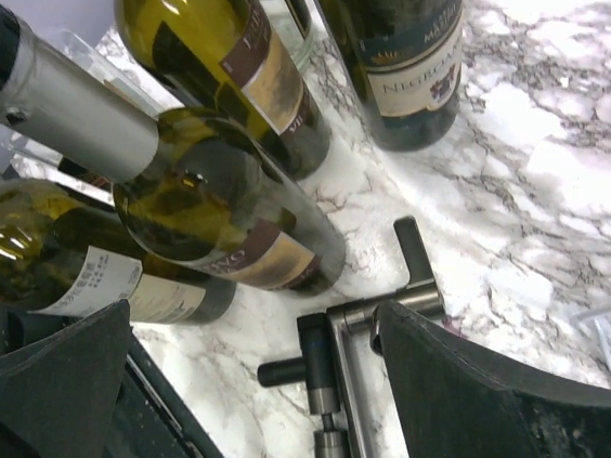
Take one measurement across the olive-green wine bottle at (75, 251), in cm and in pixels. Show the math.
True size ≈ 6.6 cm
Edges: (70, 316), (80, 200)
Apparent size = √((80 − 70)² + (316 − 200)²) = 116 px
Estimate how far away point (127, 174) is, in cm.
15.6
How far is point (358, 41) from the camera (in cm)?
22.5
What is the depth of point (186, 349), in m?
0.39
